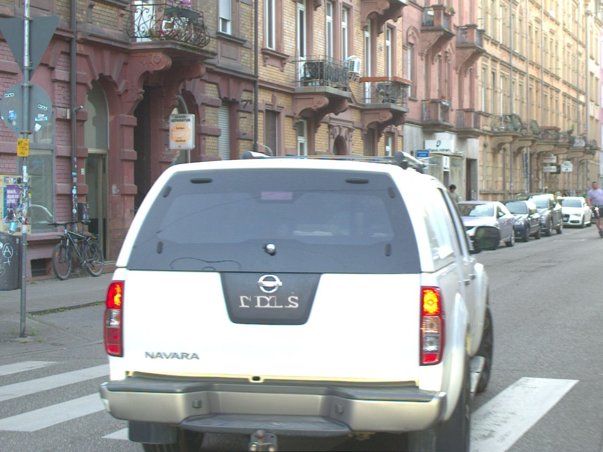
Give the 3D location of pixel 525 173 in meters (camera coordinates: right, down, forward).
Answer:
(11.95, -2.76, 68.73)

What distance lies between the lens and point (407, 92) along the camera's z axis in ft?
139

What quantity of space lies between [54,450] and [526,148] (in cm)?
6107

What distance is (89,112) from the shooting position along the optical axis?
24.0 m

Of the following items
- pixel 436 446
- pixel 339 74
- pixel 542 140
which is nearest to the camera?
pixel 436 446

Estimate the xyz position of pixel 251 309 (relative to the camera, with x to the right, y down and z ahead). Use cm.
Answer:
(-24, 40, 621)

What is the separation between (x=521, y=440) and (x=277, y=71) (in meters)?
26.0

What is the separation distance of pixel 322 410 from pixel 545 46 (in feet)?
231

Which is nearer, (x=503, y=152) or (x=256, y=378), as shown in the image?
(x=256, y=378)

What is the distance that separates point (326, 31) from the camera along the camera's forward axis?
37379mm

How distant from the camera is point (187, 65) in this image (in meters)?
27.6

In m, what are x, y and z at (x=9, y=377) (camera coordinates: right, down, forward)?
(-2.58, 1.33, 11.39)

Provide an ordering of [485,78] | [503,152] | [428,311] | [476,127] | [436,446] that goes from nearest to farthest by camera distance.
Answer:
[428,311] < [436,446] < [476,127] < [485,78] < [503,152]

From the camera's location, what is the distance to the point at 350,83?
39343 millimetres

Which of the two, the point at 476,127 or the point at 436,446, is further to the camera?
the point at 476,127

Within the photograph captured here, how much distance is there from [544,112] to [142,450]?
227ft

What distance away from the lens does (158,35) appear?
1028 inches

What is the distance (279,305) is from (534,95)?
6624 centimetres

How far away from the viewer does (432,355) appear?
613cm

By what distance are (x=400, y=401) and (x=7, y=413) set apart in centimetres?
413

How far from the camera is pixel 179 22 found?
27773 millimetres

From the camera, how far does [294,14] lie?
34835mm
